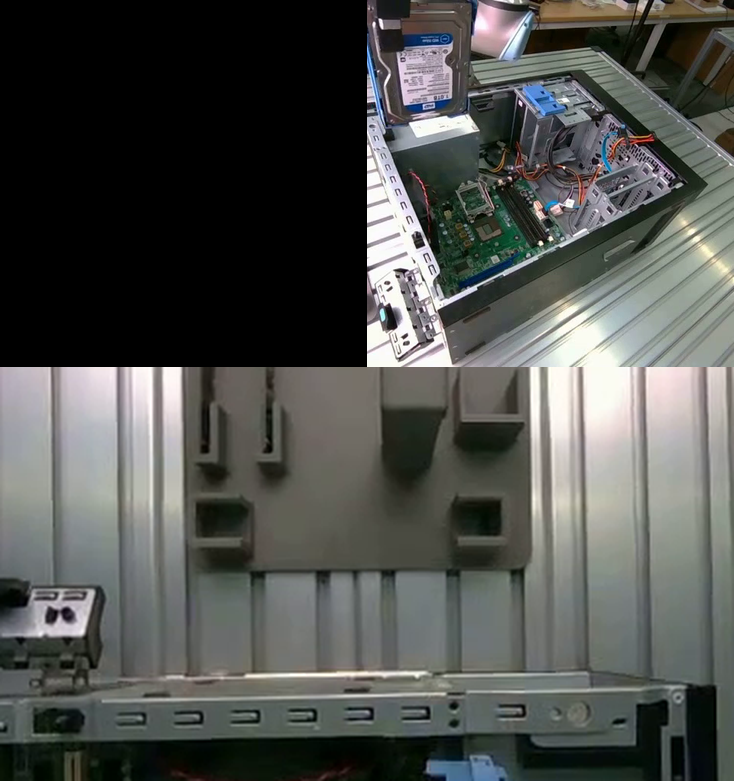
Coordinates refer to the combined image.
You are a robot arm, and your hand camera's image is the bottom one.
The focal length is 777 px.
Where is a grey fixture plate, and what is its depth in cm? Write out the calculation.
Location: (357, 391)
Endpoints: (186, 388), (528, 384)
Span in pixels = √((528 - 186)² + (388 - 384)²) = 342 px
True span ≈ 20.0 cm
Depth = focal length × true span / span in pixels = 777 × 20.0 / 342 = 45.4 cm
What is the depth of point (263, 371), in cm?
46.0
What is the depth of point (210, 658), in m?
0.467
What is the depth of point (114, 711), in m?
0.298
